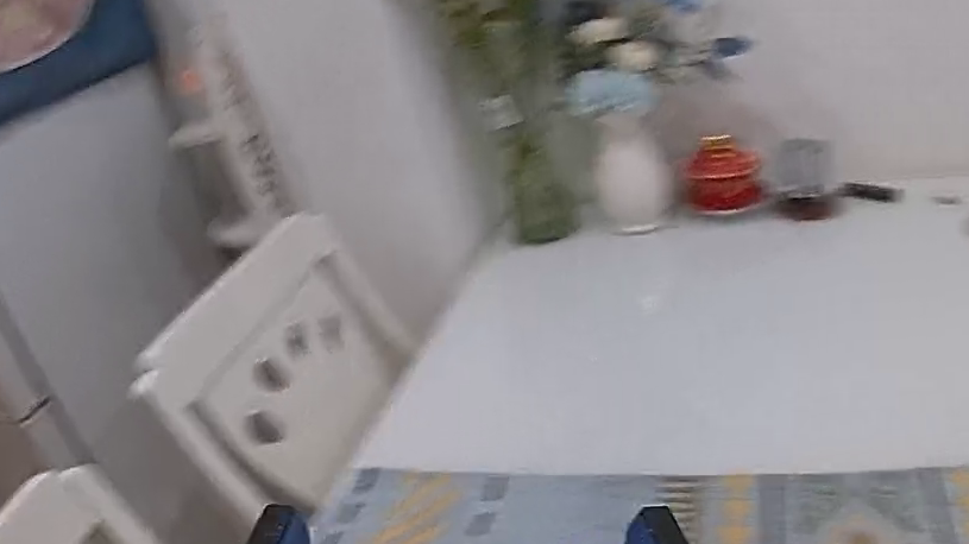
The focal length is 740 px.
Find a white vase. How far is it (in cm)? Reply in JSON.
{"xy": [631, 175], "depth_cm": 92.4}
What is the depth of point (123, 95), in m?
1.113
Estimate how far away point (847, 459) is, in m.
0.518
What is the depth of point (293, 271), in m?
0.847
